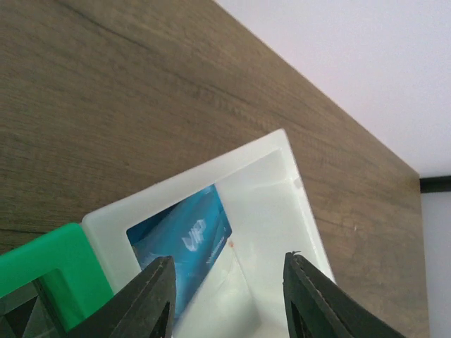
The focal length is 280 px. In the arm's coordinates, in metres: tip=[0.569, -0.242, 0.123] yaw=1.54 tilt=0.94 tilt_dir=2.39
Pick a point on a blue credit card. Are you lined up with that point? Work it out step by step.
Blue credit card: pixel (187, 239)
Spot straight below the gripper: (135, 258)
Offset right in the image ≈ 0.033 m
Offset up in the image ≈ 0.010 m
Image right, in the arm's axes = (cos(yaw), sin(yaw)) = (cos(1.54), sin(1.54)) = (0.031, 1.000)
Image up, in the arm's axes = (-sin(yaw), cos(yaw)) = (-1.000, 0.031)
Move = offset right × image right + offset up × image up = 0.033 × (0.031, 1.000) + 0.010 × (-1.000, 0.031) = (-0.009, 0.033) m
New position = tip + move = (0.569, -0.242) + (-0.009, 0.033) = (0.560, -0.209) m
Length of the move = √((-0.009)² + 0.033²) = 0.034 m
Lined up (within 0.02 m)? 0.034 ≥ 0.02, so no
